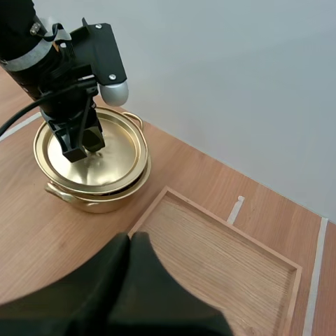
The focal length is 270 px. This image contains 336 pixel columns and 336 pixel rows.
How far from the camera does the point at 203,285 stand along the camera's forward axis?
397 millimetres

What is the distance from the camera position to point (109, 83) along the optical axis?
286 millimetres

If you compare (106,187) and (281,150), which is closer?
(106,187)

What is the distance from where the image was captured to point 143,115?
2.019ft

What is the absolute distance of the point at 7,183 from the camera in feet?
1.464

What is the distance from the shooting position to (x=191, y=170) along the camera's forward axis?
552 millimetres

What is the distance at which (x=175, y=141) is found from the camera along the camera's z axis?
0.597 meters

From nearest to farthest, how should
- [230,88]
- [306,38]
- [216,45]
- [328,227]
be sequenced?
[306,38] → [216,45] → [230,88] → [328,227]

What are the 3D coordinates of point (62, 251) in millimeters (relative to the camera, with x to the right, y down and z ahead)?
(-156, 123, 394)

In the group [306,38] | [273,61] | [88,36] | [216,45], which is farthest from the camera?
[216,45]

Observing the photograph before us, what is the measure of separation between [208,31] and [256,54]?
0.084 meters

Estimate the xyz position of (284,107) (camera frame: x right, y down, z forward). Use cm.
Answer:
(19.0, -9.9, 44.5)

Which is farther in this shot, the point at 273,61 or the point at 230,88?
the point at 230,88

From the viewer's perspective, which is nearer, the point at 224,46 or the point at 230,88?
the point at 224,46

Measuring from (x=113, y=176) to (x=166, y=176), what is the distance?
14.6 cm

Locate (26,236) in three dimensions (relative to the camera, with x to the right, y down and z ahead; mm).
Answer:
(-211, 102, 397)

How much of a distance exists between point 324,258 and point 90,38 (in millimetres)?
505

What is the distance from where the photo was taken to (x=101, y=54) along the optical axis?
29.3 cm

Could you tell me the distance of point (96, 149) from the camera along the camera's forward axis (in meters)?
0.411

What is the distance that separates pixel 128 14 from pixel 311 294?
561 mm

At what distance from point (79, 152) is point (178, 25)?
0.907ft

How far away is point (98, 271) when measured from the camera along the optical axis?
75mm

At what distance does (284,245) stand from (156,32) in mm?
437
